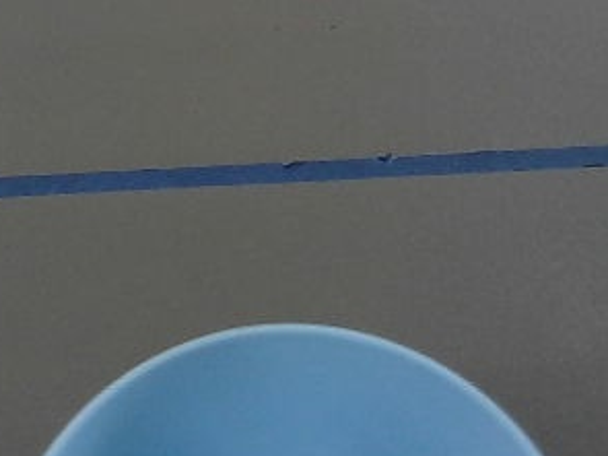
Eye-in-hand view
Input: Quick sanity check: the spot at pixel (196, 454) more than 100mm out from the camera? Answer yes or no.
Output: Yes
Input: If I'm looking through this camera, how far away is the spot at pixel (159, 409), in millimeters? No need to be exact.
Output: About 150mm
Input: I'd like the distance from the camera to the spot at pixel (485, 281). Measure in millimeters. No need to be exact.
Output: About 278mm
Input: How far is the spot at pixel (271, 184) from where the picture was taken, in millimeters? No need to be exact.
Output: About 306mm
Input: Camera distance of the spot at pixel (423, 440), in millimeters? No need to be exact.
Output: About 155mm
